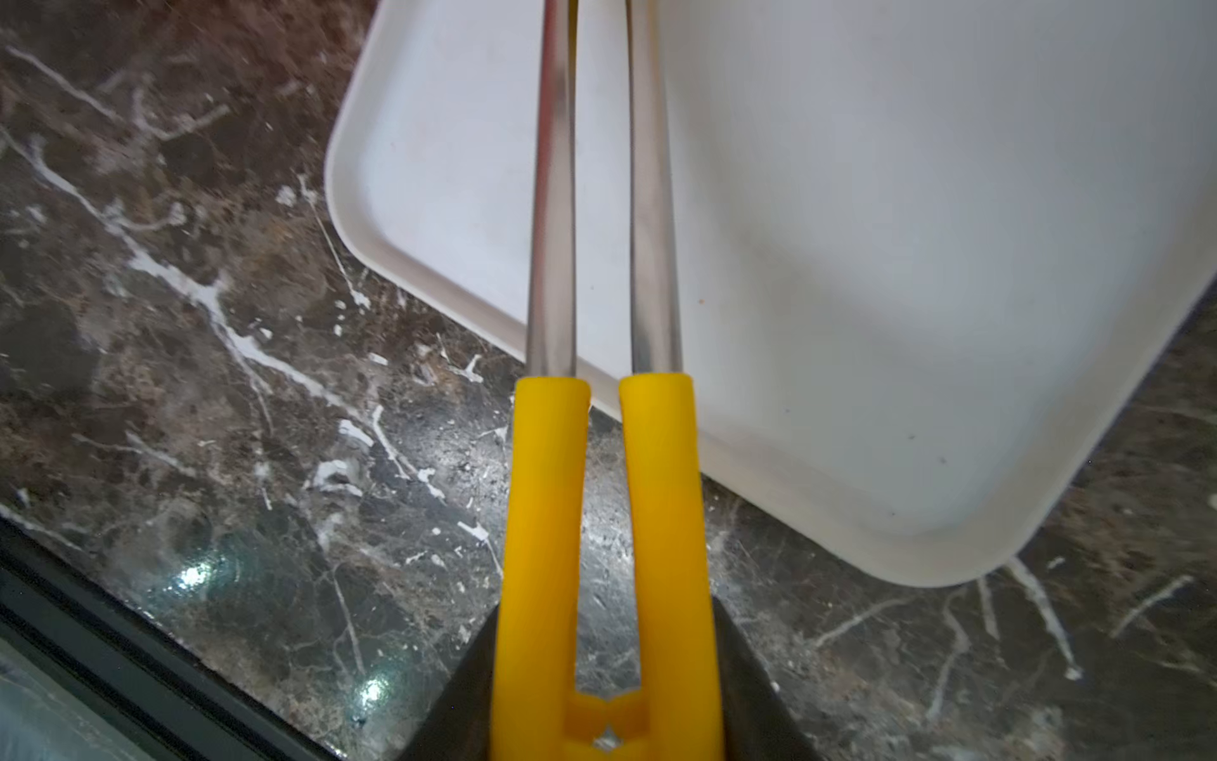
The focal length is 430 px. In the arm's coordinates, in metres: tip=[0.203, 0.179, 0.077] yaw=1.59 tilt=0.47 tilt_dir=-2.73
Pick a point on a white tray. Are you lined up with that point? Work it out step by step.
White tray: at (944, 175)
Going straight down, the gripper lands at: (609, 621)
Gap right in the image ≈ 0.095 m
Gap up in the image ≈ 0.109 m
Image right, in the arm's axes = (cos(yaw), sin(yaw)) = (cos(1.59), sin(1.59)) = (-0.019, 1.000)
Image up, in the arm's axes = (-sin(yaw), cos(yaw)) = (-1.000, -0.019)
Move = gap right * image right + gap up * image up = 0.095 * (-0.019, 1.000) + 0.109 * (-1.000, -0.019) = (-0.111, 0.093) m
Goal = tip + move = (0.203, 0.179) + (-0.111, 0.093) = (0.092, 0.272) m
Distance to move = sqrt((-0.111)^2 + 0.093^2) = 0.145 m
Lined up (within 0.02 m)? 0.145 >= 0.02, so no
